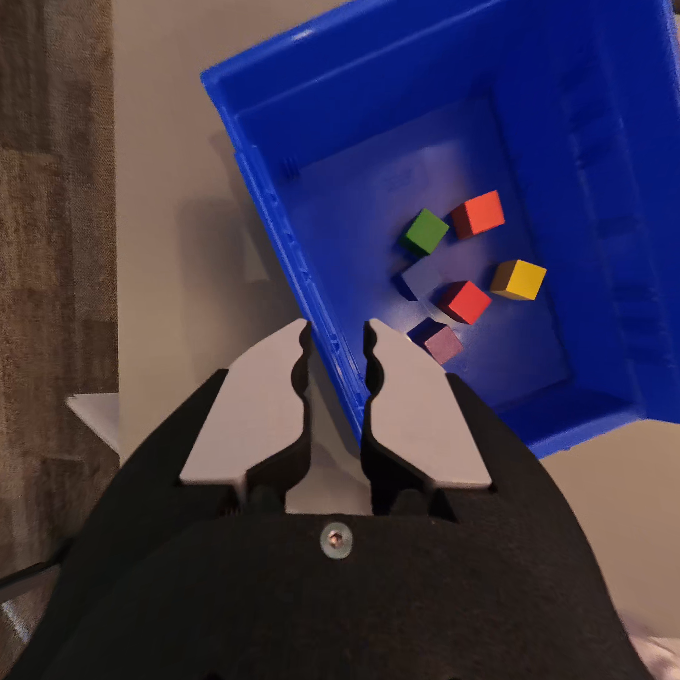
Query: Can you tell me whether pixel (35,513) or pixel (454,18) is closer to the camera?
Result: In the comparison between pixel (35,513) and pixel (454,18), the closer to the camera is pixel (454,18).
Query: Please give distance of pixel (35,513) from pixel (508,328).
Result: Going straight from pixel (35,513) to pixel (508,328) covers 160.1 cm.
Query: For this image, determine the depth of pixel (635,270).
Result: The depth at pixel (635,270) is 18.5 cm.
